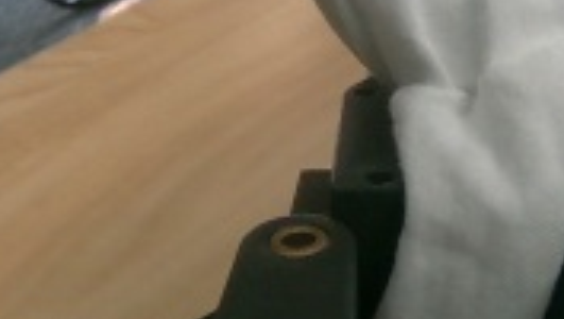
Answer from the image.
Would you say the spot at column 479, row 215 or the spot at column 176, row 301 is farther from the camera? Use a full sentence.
Comparing the spot at column 176, row 301 and the spot at column 479, row 215, the more distant object is the spot at column 176, row 301.

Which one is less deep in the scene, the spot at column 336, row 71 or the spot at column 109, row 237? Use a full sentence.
For the spot at column 336, row 71 versus the spot at column 109, row 237, closer to the camera is the spot at column 109, row 237.

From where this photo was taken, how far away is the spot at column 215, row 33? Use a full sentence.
In camera coordinates, the spot at column 215, row 33 has a depth of 16.0 in.

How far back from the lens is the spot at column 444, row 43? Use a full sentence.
The photo places the spot at column 444, row 43 at a depth of 3.3 in.

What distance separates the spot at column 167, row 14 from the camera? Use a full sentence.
The depth of the spot at column 167, row 14 is 16.5 in.

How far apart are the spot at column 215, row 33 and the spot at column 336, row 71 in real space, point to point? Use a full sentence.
The Euclidean distance from the spot at column 215, row 33 to the spot at column 336, row 71 measures 3.0 in.

